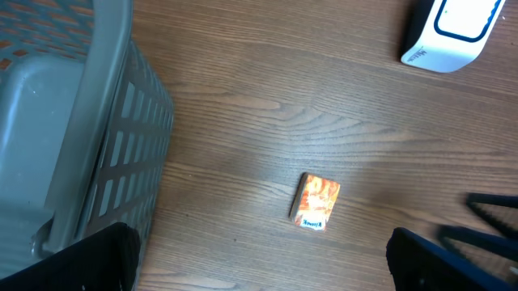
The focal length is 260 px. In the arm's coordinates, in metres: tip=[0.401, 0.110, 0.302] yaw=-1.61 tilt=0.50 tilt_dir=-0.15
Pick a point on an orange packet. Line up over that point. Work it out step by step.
Orange packet: pixel (317, 192)
Spot straight below the gripper: (247, 177)
Offset right in the picture ≈ 0.101 m
Offset up in the picture ≈ -0.020 m
Picture right, in the arm's axes = (cos(yaw), sin(yaw)) = (cos(-1.61), sin(-1.61)) = (-0.039, -0.999)
Picture up, in the arm's axes = (-sin(yaw), cos(yaw)) = (0.999, -0.039)
Move = offset right * picture right + offset up * picture up = 0.101 * (-0.039, -0.999) + (-0.020) * (0.999, -0.039) = (-0.024, -0.100) m
Goal = tip + move = (0.401, 0.110) + (-0.024, -0.100) = (0.377, 0.010) m
Length of the move = sqrt((-0.024)^2 + (-0.100)^2) = 0.103 m
Lined up already (within 0.02 m)? 0.103 >= 0.02, so no
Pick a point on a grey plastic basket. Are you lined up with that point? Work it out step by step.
Grey plastic basket: pixel (87, 104)
Spot straight below the gripper: (247, 177)
Offset right in the picture ≈ -0.075 m
Offset up in the picture ≈ 0.053 m
Picture right, in the arm's axes = (cos(yaw), sin(yaw)) = (cos(-1.61), sin(-1.61)) = (-0.039, -0.999)
Picture up, in the arm's axes = (-sin(yaw), cos(yaw)) = (0.999, -0.039)
Move = offset right * picture right + offset up * picture up = -0.075 * (-0.039, -0.999) + 0.053 * (0.999, -0.039) = (0.056, 0.073) m
Goal = tip + move = (0.401, 0.110) + (0.056, 0.073) = (0.457, 0.183) m
Length of the move = sqrt(0.056^2 + 0.073^2) = 0.092 m
Lined up (within 0.02 m)? 0.092 >= 0.02, so no
